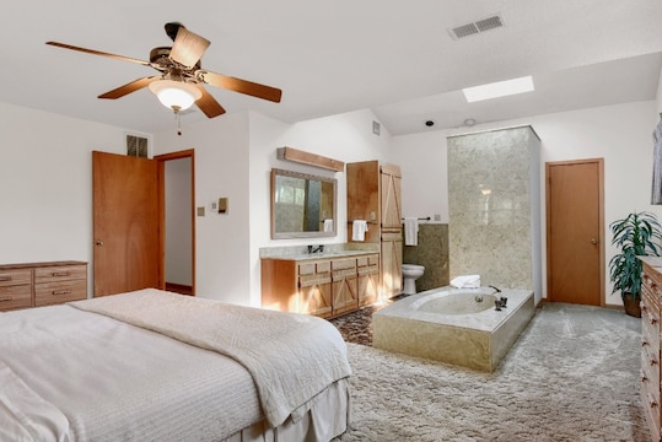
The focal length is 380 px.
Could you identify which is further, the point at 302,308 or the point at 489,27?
the point at 302,308

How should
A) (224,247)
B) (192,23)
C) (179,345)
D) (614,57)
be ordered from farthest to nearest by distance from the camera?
(224,247)
(614,57)
(192,23)
(179,345)

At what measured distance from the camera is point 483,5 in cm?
236

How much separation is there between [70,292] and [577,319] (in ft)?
19.3

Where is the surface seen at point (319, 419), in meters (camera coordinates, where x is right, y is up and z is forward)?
(-0.06, -1.00, 1.91)

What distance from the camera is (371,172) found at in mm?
5953

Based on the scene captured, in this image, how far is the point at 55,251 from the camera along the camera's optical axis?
14.3 ft

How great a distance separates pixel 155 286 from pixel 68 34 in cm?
344

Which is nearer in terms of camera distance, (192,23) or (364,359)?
(192,23)

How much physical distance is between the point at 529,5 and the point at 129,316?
297 centimetres

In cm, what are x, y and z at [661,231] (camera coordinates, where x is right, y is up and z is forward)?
(421, -14, 490)

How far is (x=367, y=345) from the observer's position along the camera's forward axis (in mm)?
3710

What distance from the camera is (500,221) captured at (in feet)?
17.3

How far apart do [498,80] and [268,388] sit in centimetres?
332

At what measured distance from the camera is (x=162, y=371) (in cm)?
137

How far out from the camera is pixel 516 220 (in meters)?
5.14

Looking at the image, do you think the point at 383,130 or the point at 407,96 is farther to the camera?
the point at 383,130

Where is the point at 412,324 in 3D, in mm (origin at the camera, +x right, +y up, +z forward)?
(721, -925, 3405)

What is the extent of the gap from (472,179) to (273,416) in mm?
4783

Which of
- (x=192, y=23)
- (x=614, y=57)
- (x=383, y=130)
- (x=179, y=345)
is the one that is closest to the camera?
(x=179, y=345)

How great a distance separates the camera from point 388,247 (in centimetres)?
610

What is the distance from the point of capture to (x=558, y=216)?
5781 mm

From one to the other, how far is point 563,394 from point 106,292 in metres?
4.82
